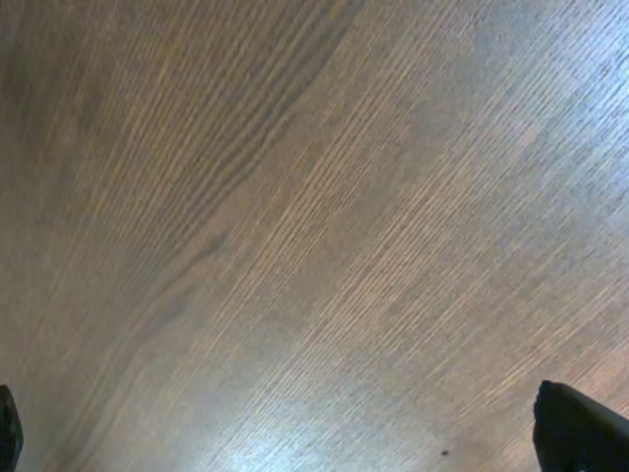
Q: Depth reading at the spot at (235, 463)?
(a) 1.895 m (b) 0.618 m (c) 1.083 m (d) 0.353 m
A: (d)
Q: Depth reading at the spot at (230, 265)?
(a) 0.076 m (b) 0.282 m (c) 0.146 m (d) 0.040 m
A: (b)
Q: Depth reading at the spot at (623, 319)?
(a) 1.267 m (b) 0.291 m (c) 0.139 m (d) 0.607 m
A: (b)
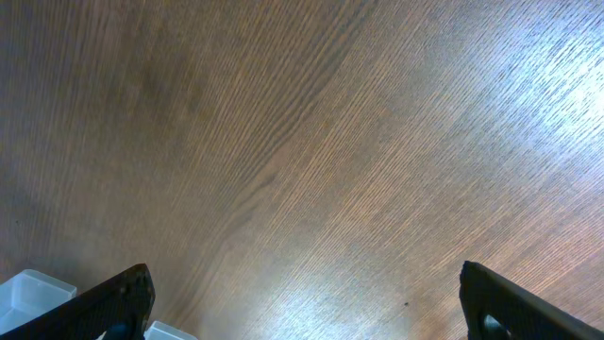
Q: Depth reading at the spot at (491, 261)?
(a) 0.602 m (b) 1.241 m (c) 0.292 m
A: (c)
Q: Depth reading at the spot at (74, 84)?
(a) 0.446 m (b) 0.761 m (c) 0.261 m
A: (c)
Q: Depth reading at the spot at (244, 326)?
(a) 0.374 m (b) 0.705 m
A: (a)
